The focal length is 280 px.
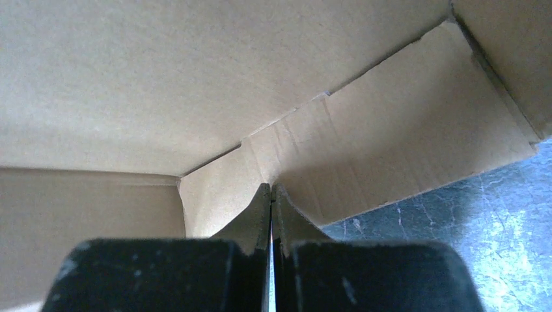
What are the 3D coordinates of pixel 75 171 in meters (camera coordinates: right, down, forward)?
(-0.093, 0.007, 0.130)

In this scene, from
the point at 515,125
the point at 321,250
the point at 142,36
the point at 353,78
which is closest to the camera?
the point at 321,250

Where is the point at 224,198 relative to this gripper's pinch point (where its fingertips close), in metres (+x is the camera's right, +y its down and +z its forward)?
(-0.027, 0.007, 0.012)

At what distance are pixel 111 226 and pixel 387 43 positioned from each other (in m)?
0.15

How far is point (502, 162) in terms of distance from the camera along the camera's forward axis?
97mm

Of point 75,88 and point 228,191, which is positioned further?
point 228,191

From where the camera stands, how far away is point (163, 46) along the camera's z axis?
0.253 ft

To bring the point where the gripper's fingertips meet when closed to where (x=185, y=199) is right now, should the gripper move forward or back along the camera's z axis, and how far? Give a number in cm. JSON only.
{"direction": "forward", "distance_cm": 2.8}

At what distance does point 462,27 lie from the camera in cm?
9.8

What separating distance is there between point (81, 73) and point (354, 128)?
0.10m

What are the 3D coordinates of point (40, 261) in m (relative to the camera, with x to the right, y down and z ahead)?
(-0.096, 0.043, 0.114)

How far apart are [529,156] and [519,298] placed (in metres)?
0.05

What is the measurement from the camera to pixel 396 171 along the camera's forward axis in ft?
0.37

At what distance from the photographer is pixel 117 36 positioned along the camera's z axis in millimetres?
71

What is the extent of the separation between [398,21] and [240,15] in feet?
0.17

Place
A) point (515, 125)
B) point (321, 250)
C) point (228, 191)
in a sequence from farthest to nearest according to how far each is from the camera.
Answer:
point (228, 191), point (515, 125), point (321, 250)

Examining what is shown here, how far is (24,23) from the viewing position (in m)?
0.06

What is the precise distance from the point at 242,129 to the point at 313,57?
5.4 cm

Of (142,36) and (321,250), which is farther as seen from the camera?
(142,36)

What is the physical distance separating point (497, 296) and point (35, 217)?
0.19 meters

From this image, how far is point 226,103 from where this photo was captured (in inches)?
4.41

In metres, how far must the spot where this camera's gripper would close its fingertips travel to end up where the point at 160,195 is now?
0.07

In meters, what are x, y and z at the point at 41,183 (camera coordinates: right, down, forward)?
(-0.100, 0.011, 0.119)

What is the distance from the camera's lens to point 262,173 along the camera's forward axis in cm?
14.6

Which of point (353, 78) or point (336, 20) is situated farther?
point (353, 78)

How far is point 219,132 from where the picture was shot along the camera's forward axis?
0.439ft

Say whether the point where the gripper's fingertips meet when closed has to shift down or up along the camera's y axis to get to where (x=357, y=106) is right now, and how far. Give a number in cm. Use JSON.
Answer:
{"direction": "up", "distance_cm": 3.8}
